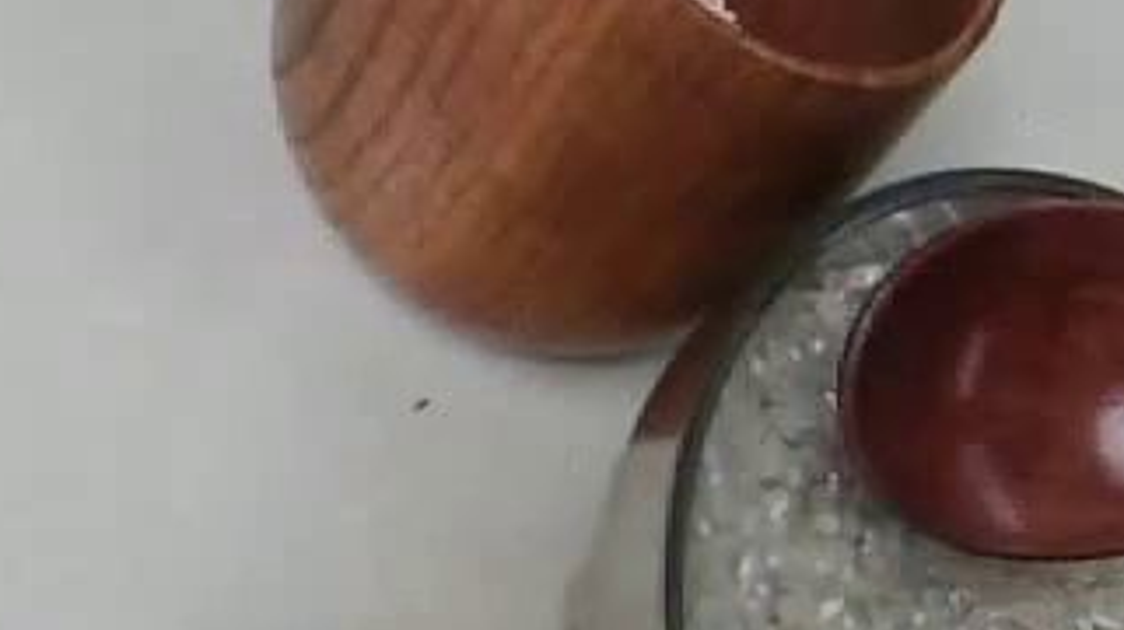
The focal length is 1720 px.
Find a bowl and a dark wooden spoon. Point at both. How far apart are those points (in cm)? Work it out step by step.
Bowl: at (572, 155), depth ≈ 18.7 cm
Dark wooden spoon: at (1083, 383), depth ≈ 19.7 cm
Gap in the image plane ≈ 6.3 cm
Depth gap = 19.7 − 18.7 = 1.0 cm
Total distance = √(gap in the image plane² + depth gap²) = √(6.3² + 1.0²) = 6.4 cm
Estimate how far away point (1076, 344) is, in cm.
19.6
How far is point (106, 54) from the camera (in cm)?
22.5
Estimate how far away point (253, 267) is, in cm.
22.6
